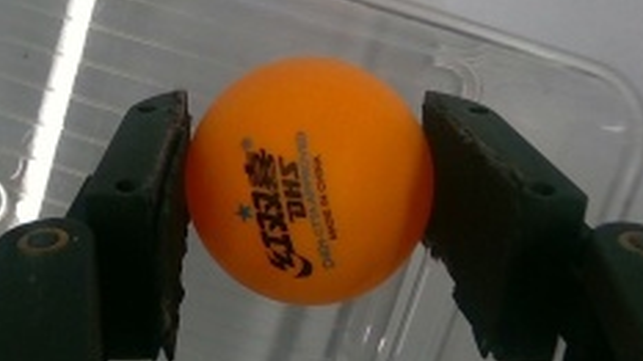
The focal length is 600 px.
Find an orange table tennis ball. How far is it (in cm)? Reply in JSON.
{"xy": [307, 166], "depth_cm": 7.6}
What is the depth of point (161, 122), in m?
0.09
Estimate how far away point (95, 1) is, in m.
0.17
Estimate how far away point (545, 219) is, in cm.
6.5
